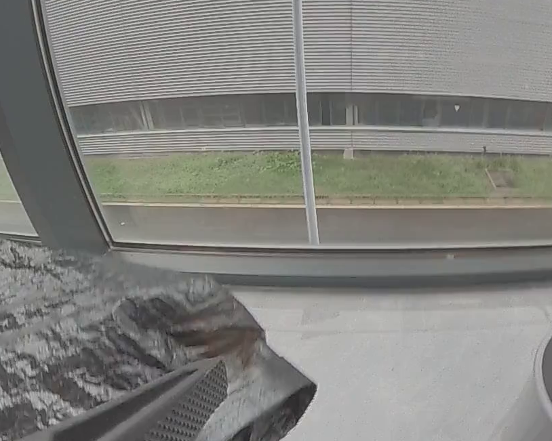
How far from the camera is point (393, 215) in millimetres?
777

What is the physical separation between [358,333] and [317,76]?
527 mm

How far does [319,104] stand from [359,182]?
0.193 m

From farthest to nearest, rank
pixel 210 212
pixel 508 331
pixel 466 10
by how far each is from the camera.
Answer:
1. pixel 210 212
2. pixel 508 331
3. pixel 466 10

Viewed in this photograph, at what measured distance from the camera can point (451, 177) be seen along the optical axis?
2.288 feet

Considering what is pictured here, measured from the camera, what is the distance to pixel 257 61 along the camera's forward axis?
2.102 ft

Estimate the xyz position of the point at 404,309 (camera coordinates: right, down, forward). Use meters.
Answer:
(0.275, 0.202, 0.734)

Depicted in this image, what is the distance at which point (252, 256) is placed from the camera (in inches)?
34.80

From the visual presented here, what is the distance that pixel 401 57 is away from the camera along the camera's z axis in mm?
580

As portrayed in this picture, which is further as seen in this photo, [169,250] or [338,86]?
[169,250]

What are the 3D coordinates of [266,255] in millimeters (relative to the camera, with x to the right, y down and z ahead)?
(-25, 84, 880)

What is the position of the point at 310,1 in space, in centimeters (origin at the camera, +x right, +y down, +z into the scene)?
(4.1, -38.4, 55.4)

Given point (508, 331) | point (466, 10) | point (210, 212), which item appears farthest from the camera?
point (210, 212)

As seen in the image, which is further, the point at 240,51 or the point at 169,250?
the point at 169,250

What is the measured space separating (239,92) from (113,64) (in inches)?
11.04

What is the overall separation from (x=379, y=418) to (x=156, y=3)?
85.9 centimetres

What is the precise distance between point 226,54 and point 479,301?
756 millimetres

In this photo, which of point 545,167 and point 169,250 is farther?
point 169,250

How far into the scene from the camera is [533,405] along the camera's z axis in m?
0.339

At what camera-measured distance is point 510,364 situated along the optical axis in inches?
22.36

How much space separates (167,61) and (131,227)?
17.88 inches

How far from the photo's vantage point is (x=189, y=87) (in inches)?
27.44

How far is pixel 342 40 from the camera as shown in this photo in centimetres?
58.5
